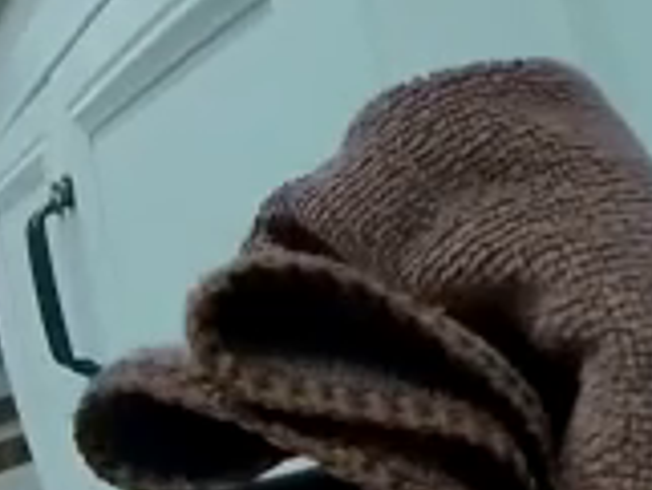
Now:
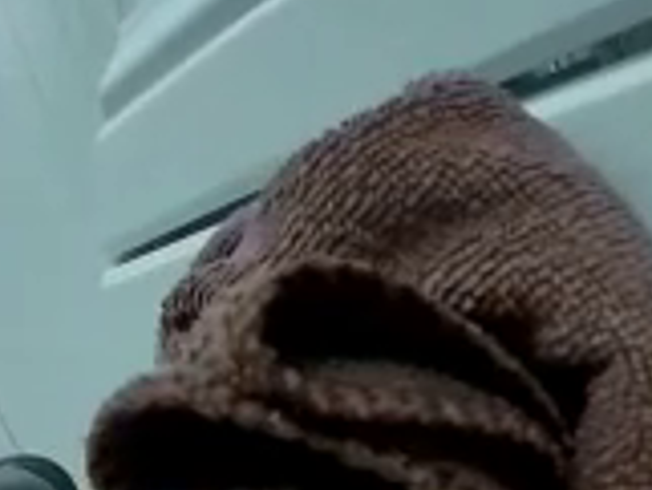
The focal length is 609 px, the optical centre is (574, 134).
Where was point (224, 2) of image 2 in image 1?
out of view
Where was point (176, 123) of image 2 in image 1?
out of view
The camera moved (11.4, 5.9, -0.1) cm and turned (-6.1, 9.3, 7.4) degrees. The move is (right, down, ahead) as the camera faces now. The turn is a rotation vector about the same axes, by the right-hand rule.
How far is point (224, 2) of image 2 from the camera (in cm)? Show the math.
In image 1: out of view, so can't triangulate
Depth ≈ 11.0 cm
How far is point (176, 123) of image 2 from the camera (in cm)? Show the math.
In image 1: out of view, so can't triangulate
Depth ≈ 12.3 cm
